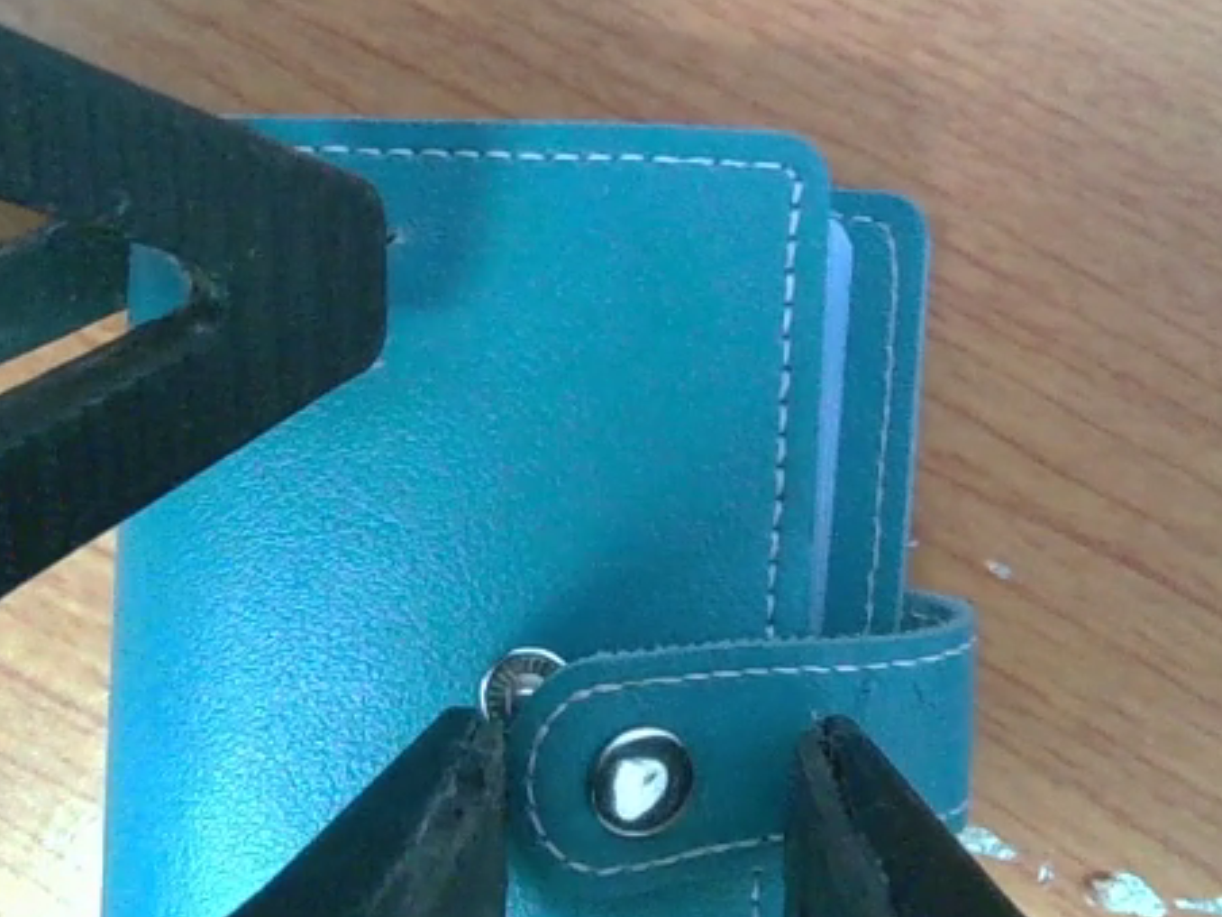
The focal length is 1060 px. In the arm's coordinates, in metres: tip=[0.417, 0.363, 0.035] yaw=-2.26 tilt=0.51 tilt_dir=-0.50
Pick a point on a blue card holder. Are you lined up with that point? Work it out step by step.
Blue card holder: pixel (623, 447)
Spot straight below the gripper: (659, 755)
Gap right in the picture ≈ -0.004 m
Gap up in the picture ≈ 0.028 m
Picture right, in the arm's axes = (cos(yaw), sin(yaw)) = (cos(-2.26), sin(-2.26)) = (-0.636, -0.772)
Picture up, in the arm's axes = (-sin(yaw), cos(yaw)) = (0.772, -0.636)
Move = gap right × picture right + gap up × picture up = -0.004 × (-0.636, -0.772) + 0.028 × (0.772, -0.636) = (0.024, -0.015) m
Goal = tip + move = (0.417, 0.363) + (0.024, -0.015) = (0.441, 0.348) m
Distance to move = √(0.024² + (-0.015)²) = 0.028 m
Lined up (within 0.02 m)? 0.028 ≥ 0.02, so no
